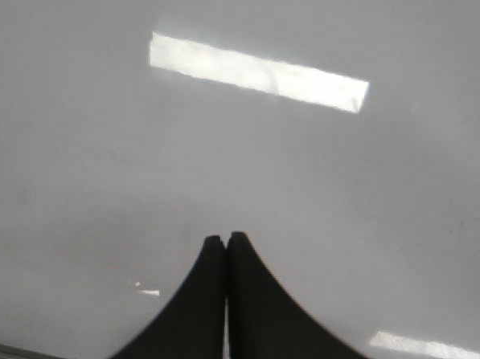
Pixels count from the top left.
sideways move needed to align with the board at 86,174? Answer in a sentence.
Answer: The sideways correction needed to align the end effector with the board at 86,174 is 2.6 in left.
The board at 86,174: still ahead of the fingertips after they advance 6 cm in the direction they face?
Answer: yes
